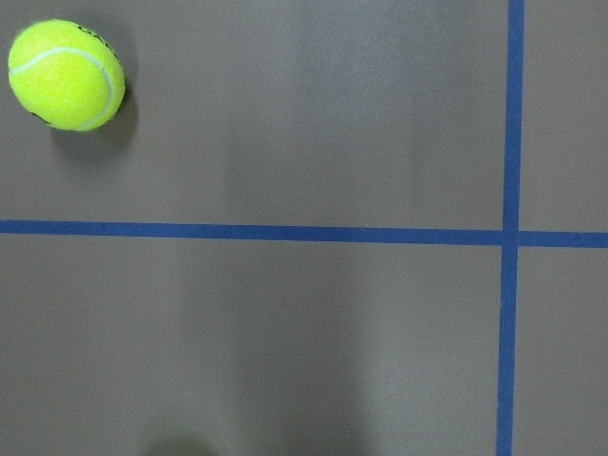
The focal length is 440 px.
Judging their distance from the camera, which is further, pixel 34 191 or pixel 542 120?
pixel 34 191

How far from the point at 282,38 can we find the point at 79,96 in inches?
5.44

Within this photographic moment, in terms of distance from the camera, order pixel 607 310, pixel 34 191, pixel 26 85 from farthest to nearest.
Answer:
pixel 34 191 > pixel 607 310 > pixel 26 85

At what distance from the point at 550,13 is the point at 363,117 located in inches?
5.38

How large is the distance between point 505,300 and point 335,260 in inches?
4.54

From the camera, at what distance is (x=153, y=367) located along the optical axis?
12.64 inches

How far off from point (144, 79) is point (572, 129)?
295 mm

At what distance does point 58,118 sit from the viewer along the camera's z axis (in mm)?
274

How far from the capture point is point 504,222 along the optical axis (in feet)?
0.950

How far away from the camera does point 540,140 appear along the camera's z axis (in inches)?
11.25

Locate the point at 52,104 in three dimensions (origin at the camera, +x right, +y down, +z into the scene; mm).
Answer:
(-153, -74, 267)

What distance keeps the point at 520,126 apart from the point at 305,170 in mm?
144

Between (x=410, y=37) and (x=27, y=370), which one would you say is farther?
(x=27, y=370)

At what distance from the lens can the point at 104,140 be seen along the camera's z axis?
0.322 metres

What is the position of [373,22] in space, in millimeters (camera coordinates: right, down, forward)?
(47, -139, 298)

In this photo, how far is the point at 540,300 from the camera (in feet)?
0.943

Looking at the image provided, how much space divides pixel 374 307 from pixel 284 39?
196mm

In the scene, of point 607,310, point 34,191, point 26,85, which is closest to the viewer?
point 26,85

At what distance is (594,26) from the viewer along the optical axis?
0.920ft

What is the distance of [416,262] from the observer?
29.7cm

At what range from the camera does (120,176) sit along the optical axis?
12.65 inches

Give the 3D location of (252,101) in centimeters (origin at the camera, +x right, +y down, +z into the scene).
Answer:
(-3.7, -8.8, 30.9)
